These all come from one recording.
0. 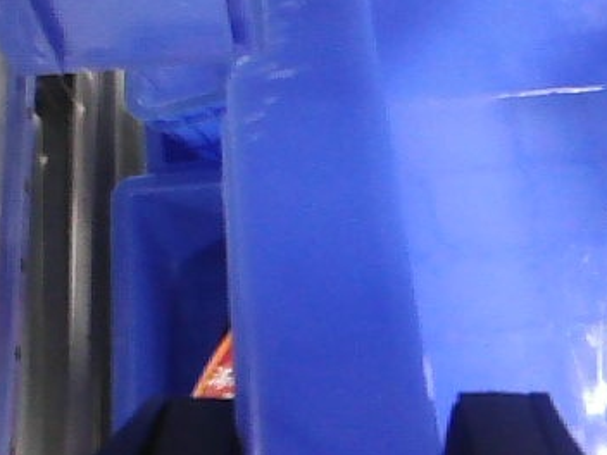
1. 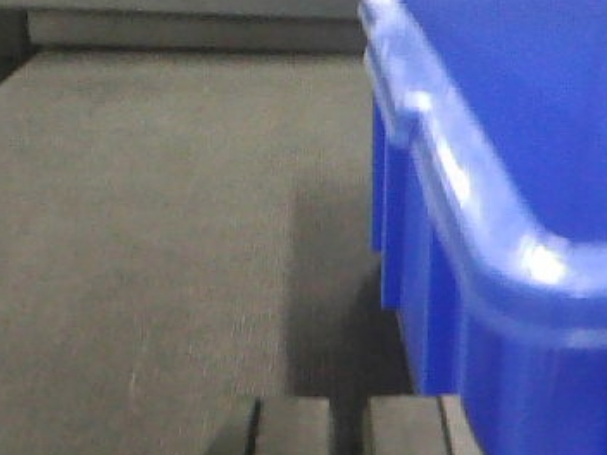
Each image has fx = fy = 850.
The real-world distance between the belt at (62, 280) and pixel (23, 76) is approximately 49.4 cm.
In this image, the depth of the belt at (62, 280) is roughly 51.7 cm.
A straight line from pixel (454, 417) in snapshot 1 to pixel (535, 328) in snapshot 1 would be 8.1 cm long.
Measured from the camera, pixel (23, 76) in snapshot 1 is 94.1 cm away.
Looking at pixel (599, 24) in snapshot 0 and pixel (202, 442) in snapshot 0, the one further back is pixel (599, 24) in snapshot 0.
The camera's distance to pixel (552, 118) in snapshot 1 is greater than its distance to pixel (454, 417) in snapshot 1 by 39.9 cm.
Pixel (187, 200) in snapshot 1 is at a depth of 62.6 cm.
